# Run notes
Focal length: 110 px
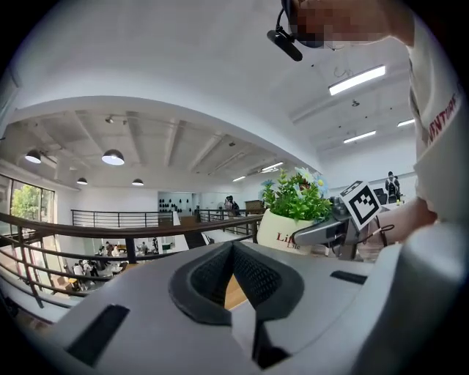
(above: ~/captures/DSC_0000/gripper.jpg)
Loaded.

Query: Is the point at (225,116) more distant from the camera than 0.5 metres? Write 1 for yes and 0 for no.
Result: 1
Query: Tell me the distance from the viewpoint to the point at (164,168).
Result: 5.52 metres
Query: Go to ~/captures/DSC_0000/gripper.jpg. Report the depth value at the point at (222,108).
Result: 1.27 metres
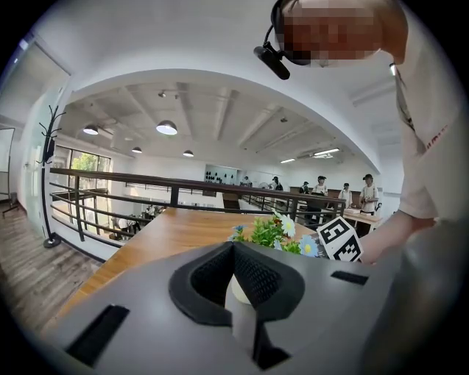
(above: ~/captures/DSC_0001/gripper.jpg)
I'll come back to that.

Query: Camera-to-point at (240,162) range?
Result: 6.49 metres
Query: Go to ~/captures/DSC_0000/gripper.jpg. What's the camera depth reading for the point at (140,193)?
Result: 4.84 metres
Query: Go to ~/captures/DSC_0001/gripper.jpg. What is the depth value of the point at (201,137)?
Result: 5.81 metres
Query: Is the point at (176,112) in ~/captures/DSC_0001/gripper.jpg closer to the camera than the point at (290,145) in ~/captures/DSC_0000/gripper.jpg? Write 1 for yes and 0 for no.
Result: 0
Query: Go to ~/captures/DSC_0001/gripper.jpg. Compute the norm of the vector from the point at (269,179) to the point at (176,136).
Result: 5.65 metres
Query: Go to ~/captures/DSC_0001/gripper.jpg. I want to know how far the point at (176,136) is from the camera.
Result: 5.47 metres
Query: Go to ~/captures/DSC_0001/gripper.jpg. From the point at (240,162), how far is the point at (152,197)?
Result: 5.53 metres
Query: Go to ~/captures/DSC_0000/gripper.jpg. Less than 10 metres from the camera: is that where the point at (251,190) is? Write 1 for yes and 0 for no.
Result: 1
